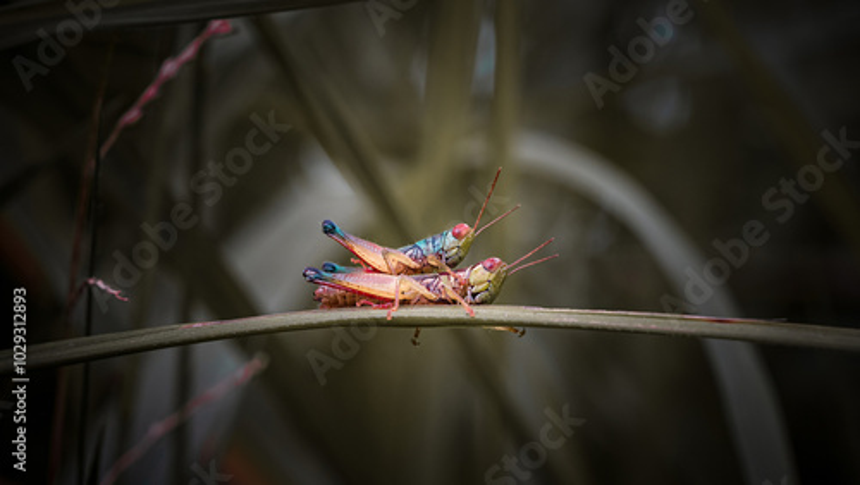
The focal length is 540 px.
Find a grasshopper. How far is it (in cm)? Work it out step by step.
Pixel: (417, 286)
Opposite edges: (315, 291), (558, 255)
Apparent span = √((558 − 315)² + (291 − 255)²) = 246 px
Actual span ≈ 3.6 cm
Depth = focal length × actual span ÷ apparent span = 540 × 3.6 ÷ 246 = 7.9 cm
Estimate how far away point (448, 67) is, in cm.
10.8
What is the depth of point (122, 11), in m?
0.06
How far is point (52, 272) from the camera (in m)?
0.10
